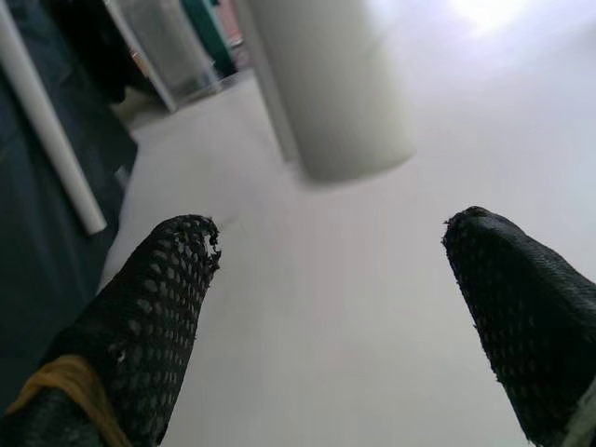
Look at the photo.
(1) camera distance: point 129,305 less than point 147,73? (Y/N)
Solution: Y.
(2) camera distance: point 572,399 less than point 194,259? (Y/N)
Solution: Y.
(3) What's the camera depth reading for point 169,258? Tell me briefly.
Solution: The depth of point 169,258 is 7.6cm.
